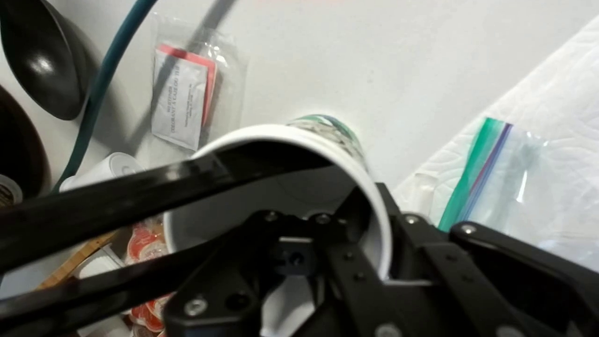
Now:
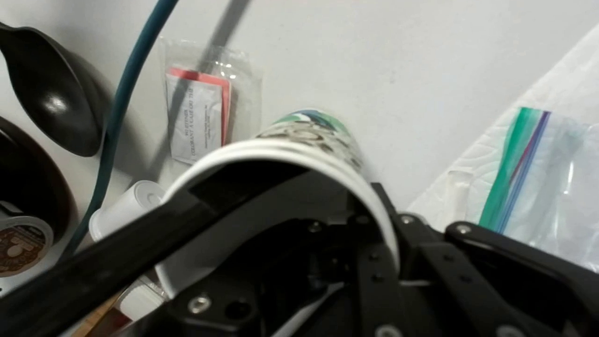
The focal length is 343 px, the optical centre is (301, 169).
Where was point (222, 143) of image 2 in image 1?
[202, 123]
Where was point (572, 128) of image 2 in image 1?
[530, 141]
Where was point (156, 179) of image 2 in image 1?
[133, 154]
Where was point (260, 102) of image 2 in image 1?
[244, 87]
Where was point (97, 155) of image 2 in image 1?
[77, 120]
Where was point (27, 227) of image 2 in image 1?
out of view
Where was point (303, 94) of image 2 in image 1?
[285, 84]
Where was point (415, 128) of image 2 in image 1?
[387, 129]
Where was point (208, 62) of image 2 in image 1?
[198, 43]
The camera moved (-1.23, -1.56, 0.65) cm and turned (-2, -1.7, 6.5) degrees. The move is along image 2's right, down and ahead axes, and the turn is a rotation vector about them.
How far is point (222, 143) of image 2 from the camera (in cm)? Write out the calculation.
Match in image 1: (202, 123)
Lens distortion: small
Without the rotation = (202, 123) rotated by (2, 1.7, -6.5) degrees = (207, 122)
Shift in y = 122 - 143 = -21 px
Pixels from centre = 122 - 169 = -47 px
Depth = (focal length * move down - pixels from centre * move ahead) / shift = (343 * (-1.56) - (-47) * 0.65) / (-21) = (-535.08 - (-30.55)) / (-21) = -504.53 / (-21) = 24.0 cm
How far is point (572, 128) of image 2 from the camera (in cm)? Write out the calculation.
Match in image 1: (530, 141)
Lens distortion: small
Without the rotation = (530, 141) rotated by (2, 1.7, -6.5) degrees = (541, 101)
Shift in x = 541 - 572 = -31 px
Pixels from centre = 541 - 301 = 240 px
Depth = (focal length * move right - pixels from centre * move ahead) / shift = (343 * (-1.23) - 240 * 0.65) / (-31) = (-421.89 - 156) / (-31) = -577.89 / (-31) = 18.6 cm
